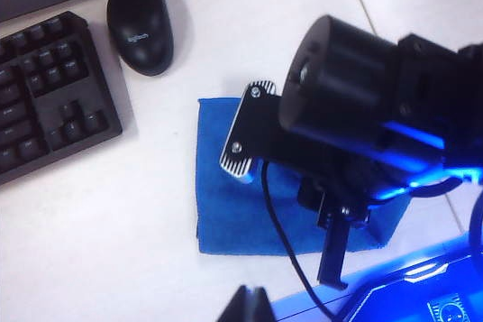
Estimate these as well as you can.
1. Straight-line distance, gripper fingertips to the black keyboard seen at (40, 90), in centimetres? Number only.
40
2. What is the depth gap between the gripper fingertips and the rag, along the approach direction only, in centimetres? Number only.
24
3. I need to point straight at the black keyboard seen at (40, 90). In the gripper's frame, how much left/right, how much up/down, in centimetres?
left 24 / down 8
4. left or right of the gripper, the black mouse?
left
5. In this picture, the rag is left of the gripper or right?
left
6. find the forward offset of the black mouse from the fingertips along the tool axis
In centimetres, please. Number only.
35
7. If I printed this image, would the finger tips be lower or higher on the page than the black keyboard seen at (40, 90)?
lower
